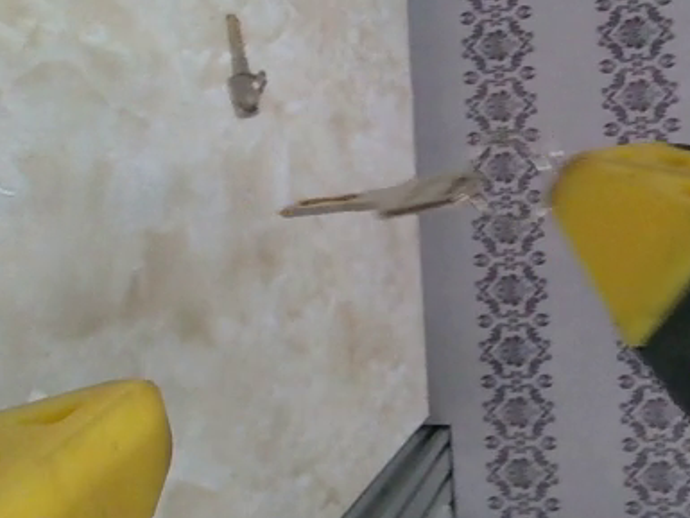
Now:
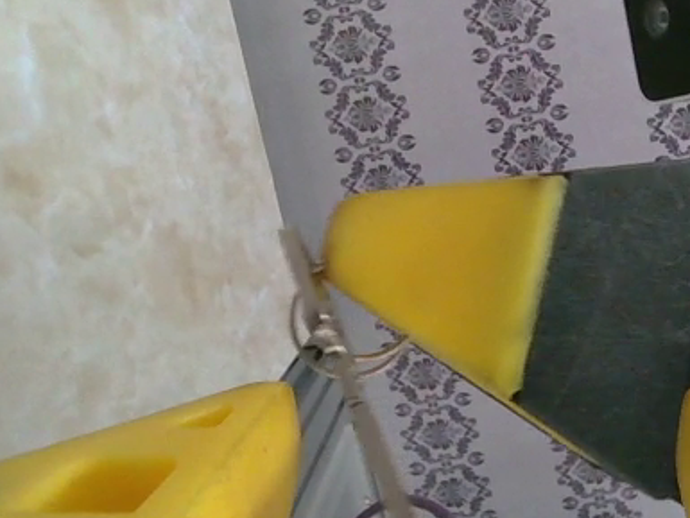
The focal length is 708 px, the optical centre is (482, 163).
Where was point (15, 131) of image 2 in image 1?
[268, 219]
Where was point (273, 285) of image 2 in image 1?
[407, 364]
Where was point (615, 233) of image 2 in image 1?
moved
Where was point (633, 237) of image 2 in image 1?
moved
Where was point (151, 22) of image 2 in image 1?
[359, 138]
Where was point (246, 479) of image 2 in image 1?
on the gripper
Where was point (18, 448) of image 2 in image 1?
[234, 455]
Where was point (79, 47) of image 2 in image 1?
[313, 158]
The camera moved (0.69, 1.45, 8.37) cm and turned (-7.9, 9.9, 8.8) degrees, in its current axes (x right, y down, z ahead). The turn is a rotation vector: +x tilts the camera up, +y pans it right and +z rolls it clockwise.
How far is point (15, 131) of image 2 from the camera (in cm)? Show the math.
Same point in image 1: (268, 219)
Lens distortion: too large to triangulate
Depth by eye ≈ 27.5 cm
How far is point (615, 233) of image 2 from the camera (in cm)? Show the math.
Same point in image 1: it moved, so can't triangulate
Depth by eye ≈ 11.3 cm
